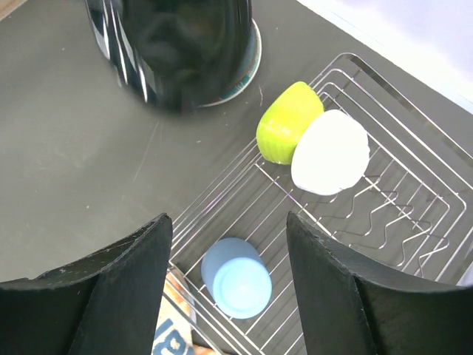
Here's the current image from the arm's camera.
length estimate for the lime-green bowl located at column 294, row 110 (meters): 0.105
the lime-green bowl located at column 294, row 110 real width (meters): 0.050
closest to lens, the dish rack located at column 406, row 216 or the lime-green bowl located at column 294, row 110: lime-green bowl
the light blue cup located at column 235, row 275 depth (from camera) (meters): 0.291
